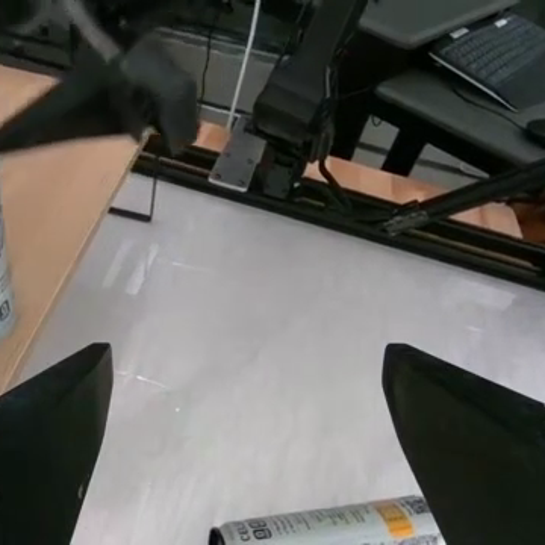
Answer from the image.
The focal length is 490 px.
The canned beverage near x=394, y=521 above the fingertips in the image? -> No.
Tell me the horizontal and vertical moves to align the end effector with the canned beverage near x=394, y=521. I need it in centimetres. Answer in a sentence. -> The lateral and vertical move bringing the gripper in line with the canned beverage near x=394, y=521 is 11.4cm to the right and 20.1cm down.
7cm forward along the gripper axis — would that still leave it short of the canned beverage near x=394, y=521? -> yes
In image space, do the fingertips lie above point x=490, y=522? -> Yes.
